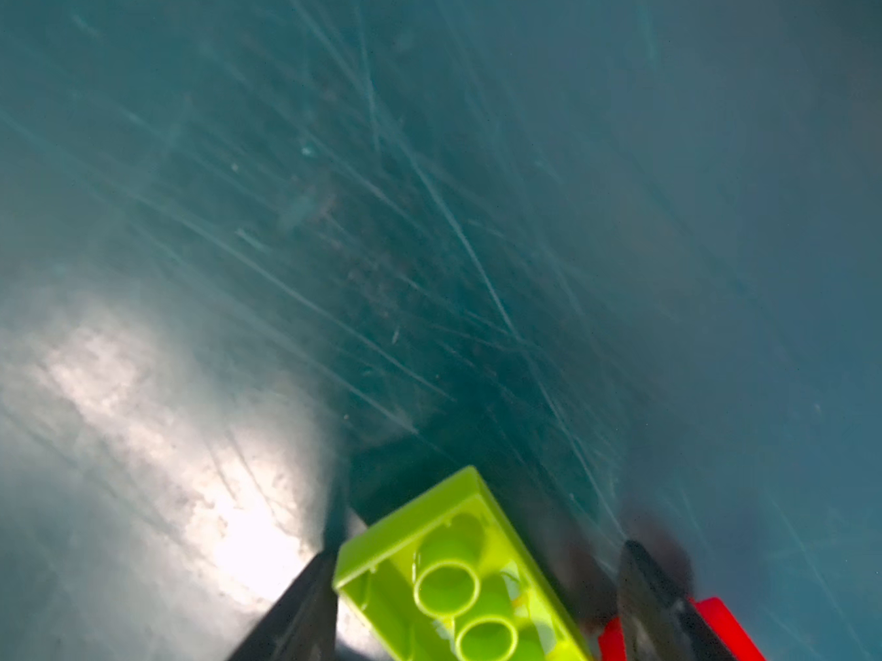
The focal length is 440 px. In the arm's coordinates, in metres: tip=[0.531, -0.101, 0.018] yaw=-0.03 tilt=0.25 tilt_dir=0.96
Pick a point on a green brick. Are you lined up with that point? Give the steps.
Green brick: pixel (455, 587)
Going straight down, the gripper lands at: (474, 564)
Gap right in the picture ≈ -0.004 m
Gap up in the picture ≈ 0.001 m
Picture right, in the arm's axes = (cos(yaw), sin(yaw)) = (cos(-0.03), sin(-0.03)) = (1.000, -0.030)
Picture up, in the arm's axes = (-sin(yaw), cos(yaw)) = (0.030, 1.000)
Move = gap right · picture right + gap up · picture up = -0.004 · (1.000, -0.030) + 0.001 · (0.030, 1.000) = (-0.004, 0.001) m
Target = tip + move = (0.531, -0.101) + (-0.004, 0.001) = (0.527, -0.100) m
Distance to move = √((-0.004)² + 0.001²) = 0.004 m
Lined up (within 0.02 m)? 0.004 < 0.02, so yes
